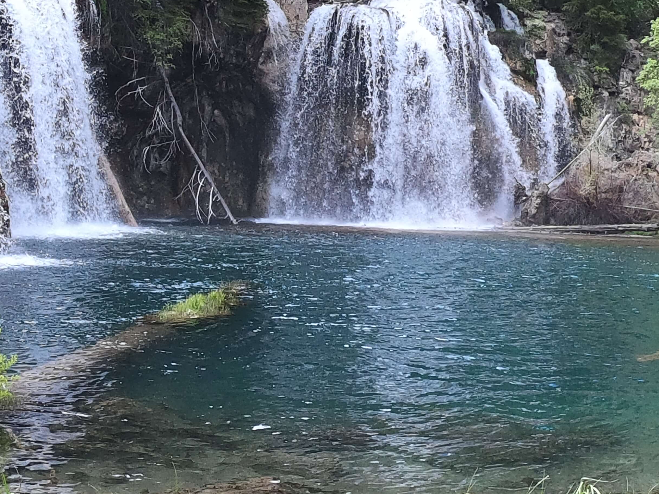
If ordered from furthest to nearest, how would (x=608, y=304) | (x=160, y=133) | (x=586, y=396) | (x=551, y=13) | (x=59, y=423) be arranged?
(x=551, y=13)
(x=160, y=133)
(x=608, y=304)
(x=586, y=396)
(x=59, y=423)

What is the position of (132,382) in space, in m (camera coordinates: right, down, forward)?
(-2.44, 1.68, 9.99)

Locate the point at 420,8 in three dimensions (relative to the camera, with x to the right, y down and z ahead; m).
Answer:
(3.90, -10.25, 34.37)

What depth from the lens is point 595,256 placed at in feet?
76.8

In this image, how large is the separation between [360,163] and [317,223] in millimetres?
3404

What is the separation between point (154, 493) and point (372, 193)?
28.4 metres

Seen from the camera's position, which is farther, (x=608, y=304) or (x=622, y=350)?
(x=608, y=304)

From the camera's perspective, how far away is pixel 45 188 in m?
27.0

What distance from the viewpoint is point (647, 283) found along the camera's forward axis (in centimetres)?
1844

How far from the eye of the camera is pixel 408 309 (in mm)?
14893

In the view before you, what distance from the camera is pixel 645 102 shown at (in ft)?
99.5

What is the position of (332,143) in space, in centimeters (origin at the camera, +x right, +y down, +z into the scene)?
(16, -448, 3478)

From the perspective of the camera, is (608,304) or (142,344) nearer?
(142,344)

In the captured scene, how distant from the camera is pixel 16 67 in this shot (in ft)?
87.2

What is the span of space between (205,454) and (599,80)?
114ft

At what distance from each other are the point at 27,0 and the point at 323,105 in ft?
41.3

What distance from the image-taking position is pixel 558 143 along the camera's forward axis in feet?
117

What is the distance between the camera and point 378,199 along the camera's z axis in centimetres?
3439

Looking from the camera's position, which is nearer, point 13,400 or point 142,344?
point 13,400

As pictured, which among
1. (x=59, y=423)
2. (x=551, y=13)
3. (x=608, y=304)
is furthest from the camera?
(x=551, y=13)

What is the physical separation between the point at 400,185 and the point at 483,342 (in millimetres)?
22165

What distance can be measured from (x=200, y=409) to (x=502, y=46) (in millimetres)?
31189

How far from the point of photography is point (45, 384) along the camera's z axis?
951 cm
